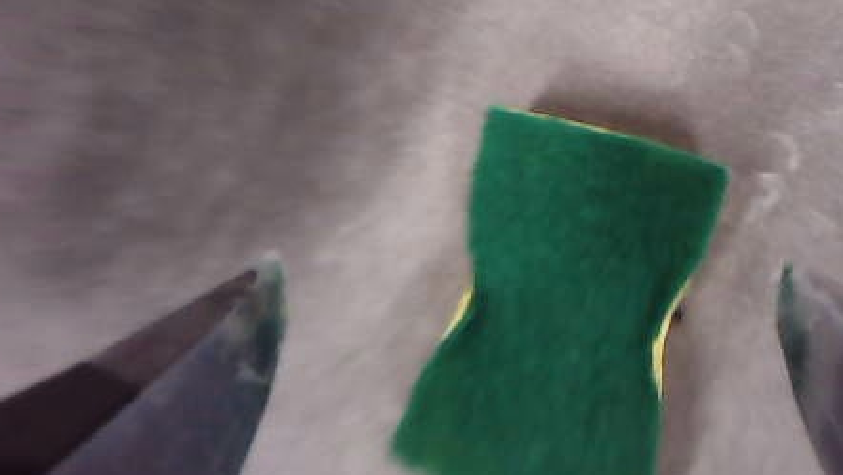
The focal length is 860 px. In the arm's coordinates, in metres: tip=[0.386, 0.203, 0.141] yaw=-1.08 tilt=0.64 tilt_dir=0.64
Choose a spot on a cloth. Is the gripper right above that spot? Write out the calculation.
Cloth: at (567, 321)
Spot straight below the gripper: (570, 310)
Error right in the picture ≈ -0.001 m
Error up in the picture ≈ -0.003 m
Picture right, in the arm's axes = (cos(yaw), sin(yaw)) = (cos(-1.08), sin(-1.08)) = (0.471, -0.882)
Picture up, in the arm's axes = (-sin(yaw), cos(yaw)) = (0.882, 0.471)
Move = error right × picture right + error up × picture up = -0.001 × (0.471, -0.882) + (-0.003) × (0.882, 0.471) = (-0.003, -0.001) m
Goal = tip + move = (0.386, 0.203) + (-0.003, -0.001) = (0.383, 0.202) m
Length of the move = √((-0.003)² + (-0.001)²) = 0.003 m
Lined up (within 0.02 m)? 0.003 < 0.02, so yes
